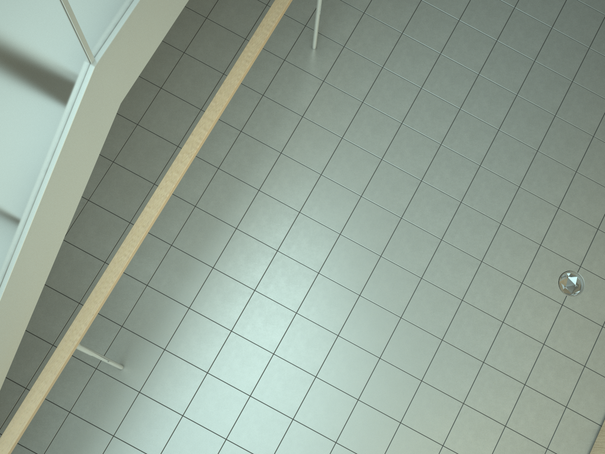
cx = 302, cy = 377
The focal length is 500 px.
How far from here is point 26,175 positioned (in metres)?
1.78

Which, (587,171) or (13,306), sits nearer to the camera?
(13,306)

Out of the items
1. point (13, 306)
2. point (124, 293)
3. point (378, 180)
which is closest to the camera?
point (13, 306)

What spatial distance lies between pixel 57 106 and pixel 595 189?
3.59 m

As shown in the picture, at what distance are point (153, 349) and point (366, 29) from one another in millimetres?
2828

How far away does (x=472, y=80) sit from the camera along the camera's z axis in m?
3.72

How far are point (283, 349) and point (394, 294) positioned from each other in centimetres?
86

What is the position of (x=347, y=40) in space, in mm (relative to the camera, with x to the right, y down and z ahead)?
(333, -2482, 3701)

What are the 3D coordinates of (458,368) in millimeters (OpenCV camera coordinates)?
(1067, -60, 3440)

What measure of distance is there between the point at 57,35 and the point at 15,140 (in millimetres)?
353

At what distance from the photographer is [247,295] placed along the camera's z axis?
3410 mm

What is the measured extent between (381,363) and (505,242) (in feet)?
4.16

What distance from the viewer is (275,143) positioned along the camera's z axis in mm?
3562

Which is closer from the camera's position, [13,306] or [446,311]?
[13,306]

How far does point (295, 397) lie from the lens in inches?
132

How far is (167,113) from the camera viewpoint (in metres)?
3.54

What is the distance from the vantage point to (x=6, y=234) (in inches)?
72.1

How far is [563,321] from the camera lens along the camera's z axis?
3.53 metres

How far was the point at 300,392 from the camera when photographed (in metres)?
3.35

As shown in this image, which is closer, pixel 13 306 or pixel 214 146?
pixel 13 306

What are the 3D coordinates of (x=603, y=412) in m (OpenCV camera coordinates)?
(2.08, 0.25, 3.46)

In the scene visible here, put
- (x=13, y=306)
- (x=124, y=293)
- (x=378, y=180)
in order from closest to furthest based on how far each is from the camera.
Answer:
(x=13, y=306), (x=124, y=293), (x=378, y=180)

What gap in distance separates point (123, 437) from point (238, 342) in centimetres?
96
